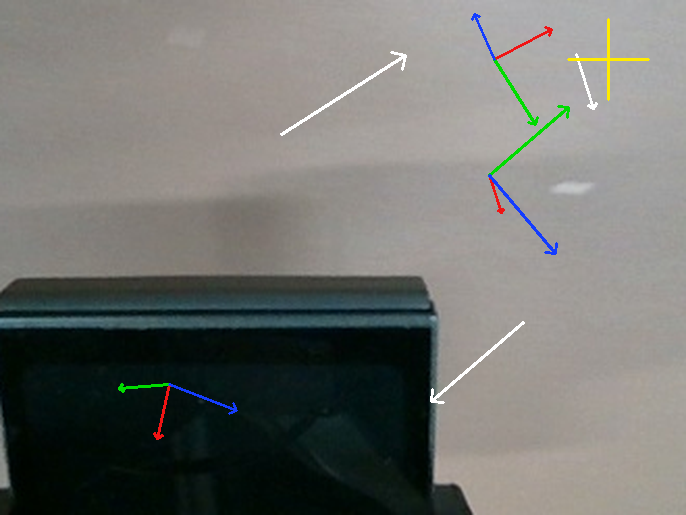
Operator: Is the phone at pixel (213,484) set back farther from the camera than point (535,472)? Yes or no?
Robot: No.
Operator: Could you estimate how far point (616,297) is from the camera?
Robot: Approx. 8.4 in.
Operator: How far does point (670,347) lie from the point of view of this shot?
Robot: Approx. 8.8 in.
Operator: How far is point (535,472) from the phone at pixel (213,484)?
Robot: Approx. 5.2 in.
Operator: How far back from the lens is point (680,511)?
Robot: Approx. 9.8 in.
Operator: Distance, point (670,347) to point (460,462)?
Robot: Approx. 2.5 in.
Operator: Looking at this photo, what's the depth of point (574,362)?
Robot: Approx. 8.7 in.
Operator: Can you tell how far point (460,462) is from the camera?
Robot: Approx. 9.2 in.
